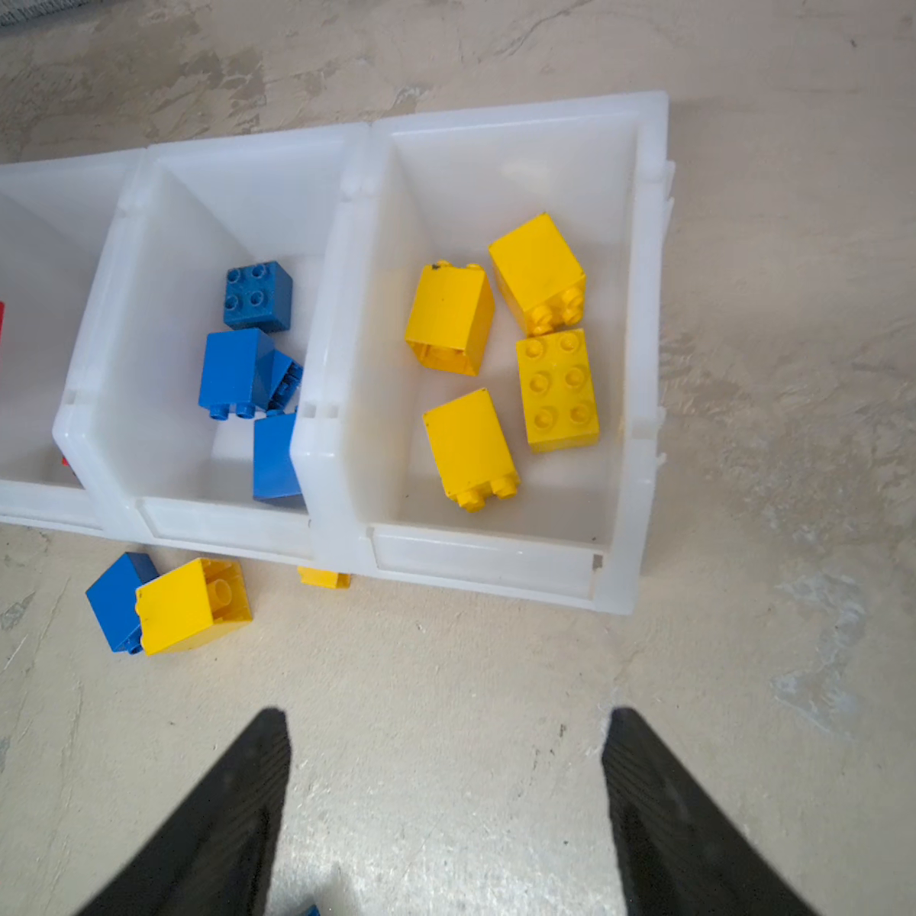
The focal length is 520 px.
Starting a slow downward pan at the top of the picture, which would a viewer see before the other: the yellow brick at (467, 443) or the small yellow lego at (539, 272)?
the small yellow lego
If the arm reached for the image centre instead of the dark blue lego at (259, 284), which way would it need to shift to reach the dark blue lego at (259, 284), left or right?
left
Along the camera's left-right direction, which way would the yellow brick at (467, 443) have to move to get farther from the dark blue lego at (259, 284): right or left?
right
In OpenGL-style texture coordinates with v = 0 at the bottom of the image, which has the greater v, the yellow brick at (467, 443) or the dark blue lego at (259, 284)?
the dark blue lego
